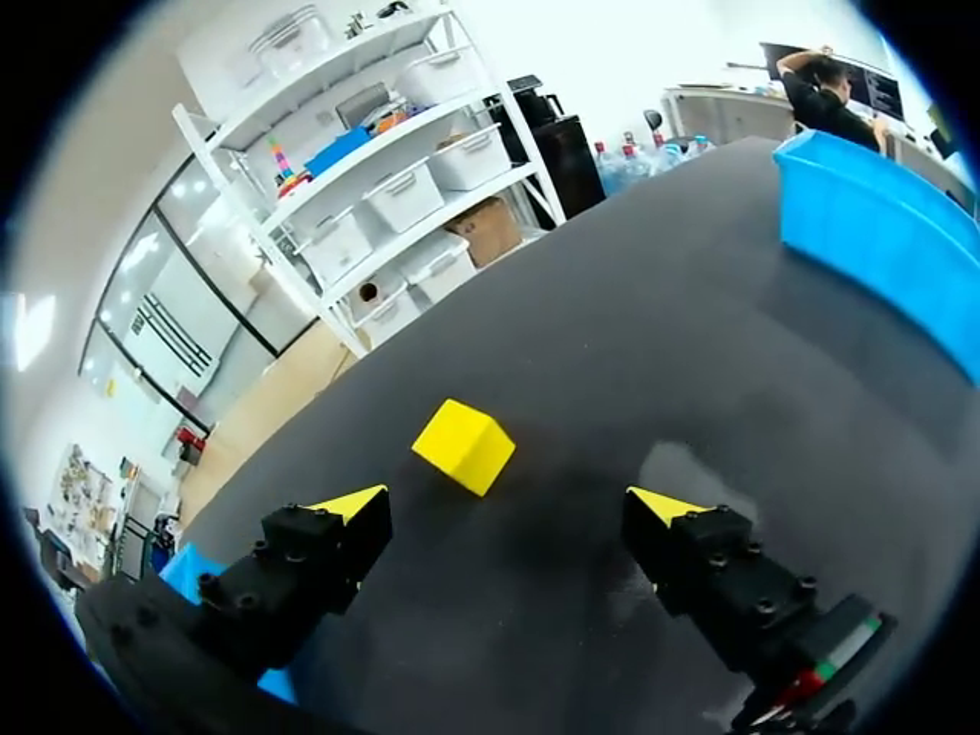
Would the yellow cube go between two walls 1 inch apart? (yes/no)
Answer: No.
